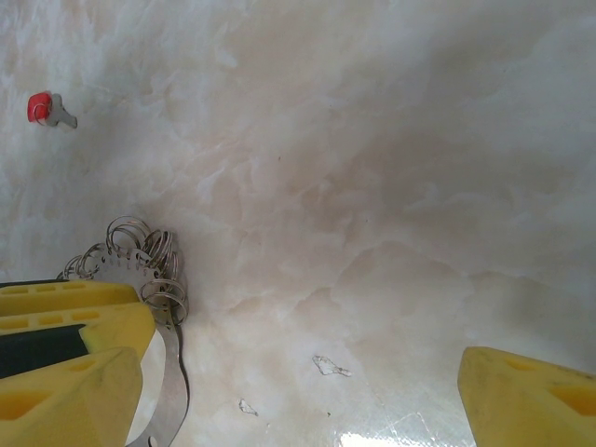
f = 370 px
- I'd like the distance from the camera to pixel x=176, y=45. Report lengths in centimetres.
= 20.3
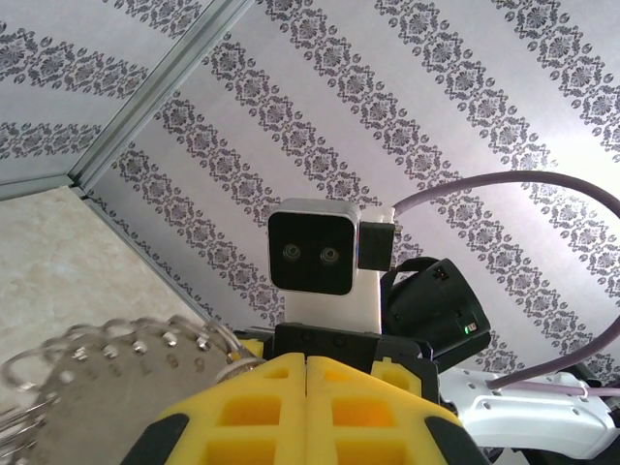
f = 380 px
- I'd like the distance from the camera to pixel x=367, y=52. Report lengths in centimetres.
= 63.0
